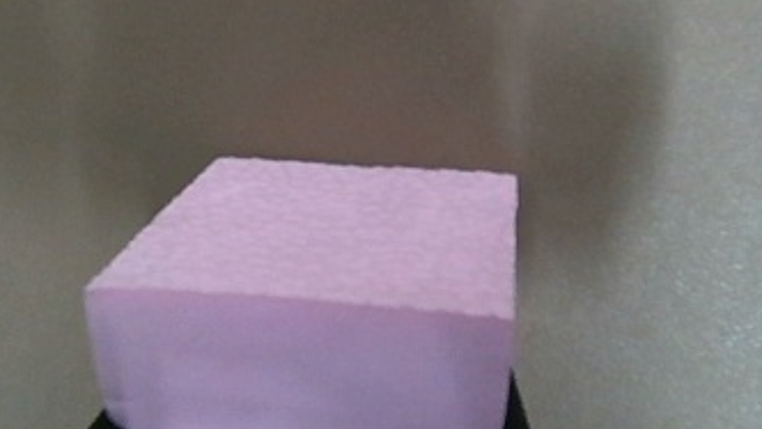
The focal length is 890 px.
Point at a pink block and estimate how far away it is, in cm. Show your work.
Pixel: (304, 331)
Edges: (104, 399), (503, 399)
Apparent size = 503 - 104 = 399 px
True size: about 5.5 cm
Depth = focal length * true size / apparent size = 890 * 5.5 / 399 = 12.3 cm
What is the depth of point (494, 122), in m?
0.167
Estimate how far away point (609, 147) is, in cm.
16.4
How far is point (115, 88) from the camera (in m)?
0.180
